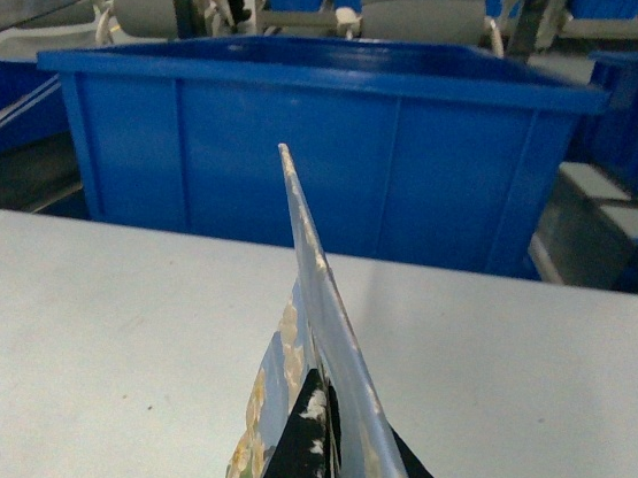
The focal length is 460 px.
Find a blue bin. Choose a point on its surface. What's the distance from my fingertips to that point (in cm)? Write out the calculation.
Where the fingertips would meet: at (324, 386), depth ~ 10.0 cm
Blue bin: at (343, 147), depth ~ 38.6 cm
Ahead = object depth - fingertip depth = 38.6 - 10.0 = 28.6 cm
Right of the fingertips ~ 4.0 cm
Down from the fingertips ~ -13.5 cm
Total distance = sqrt(ahead**2 + right**2 + down**2) = sqrt(28.6**2 + 4.0**2 + (-13.5)**2) = 31.9 cm
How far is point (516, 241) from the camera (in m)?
0.394
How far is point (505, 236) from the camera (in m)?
0.393
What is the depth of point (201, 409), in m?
0.266
